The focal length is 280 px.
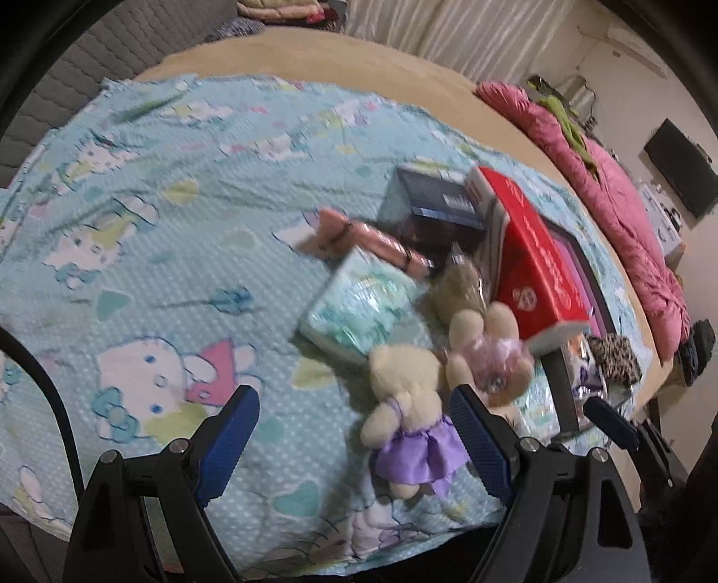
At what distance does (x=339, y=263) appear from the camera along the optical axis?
0.723ft

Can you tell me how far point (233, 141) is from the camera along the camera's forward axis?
25.9 cm

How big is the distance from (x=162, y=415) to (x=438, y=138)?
552mm

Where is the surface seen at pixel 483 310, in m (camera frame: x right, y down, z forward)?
(0.093, -0.003, 0.187)

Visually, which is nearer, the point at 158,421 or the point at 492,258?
the point at 158,421

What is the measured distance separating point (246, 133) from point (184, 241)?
19.0 cm

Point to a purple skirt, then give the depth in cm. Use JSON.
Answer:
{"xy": [420, 454], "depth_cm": 14.1}

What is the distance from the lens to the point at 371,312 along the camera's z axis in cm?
17.9

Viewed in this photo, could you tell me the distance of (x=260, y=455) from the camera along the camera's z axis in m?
0.138

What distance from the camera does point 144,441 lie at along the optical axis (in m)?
0.116

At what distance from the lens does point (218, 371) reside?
0.154m

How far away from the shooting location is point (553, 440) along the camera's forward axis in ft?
0.657

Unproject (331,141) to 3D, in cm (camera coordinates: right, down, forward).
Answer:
(-3.3, -23.0, 31.4)

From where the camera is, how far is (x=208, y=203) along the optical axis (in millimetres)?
209

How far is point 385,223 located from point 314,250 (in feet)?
0.242

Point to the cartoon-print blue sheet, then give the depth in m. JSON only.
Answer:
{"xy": [148, 215], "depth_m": 0.185}

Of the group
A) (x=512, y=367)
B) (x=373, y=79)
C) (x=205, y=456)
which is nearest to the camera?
(x=205, y=456)

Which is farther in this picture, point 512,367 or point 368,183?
point 368,183

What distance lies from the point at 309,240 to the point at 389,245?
7.0 cm
